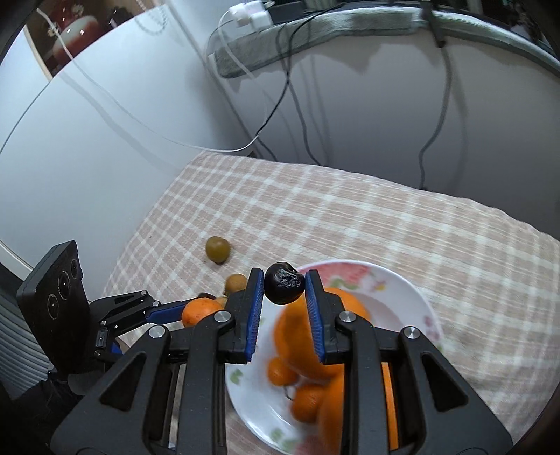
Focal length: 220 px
The estimated depth of pixel column 104, row 174 from the camera is 0.318 meters.
Of the two, pixel column 273, row 272 and pixel column 309, row 197, the one nearest the camera is pixel column 273, row 272.
Pixel column 243, row 239 lies at roughly 0.273 meters from the camera.
The distance between the lens and pixel column 292, row 109 is 0.421 meters.
In this photo, of pixel column 341, row 358 and pixel column 297, row 226, the more distant one is pixel column 297, row 226.
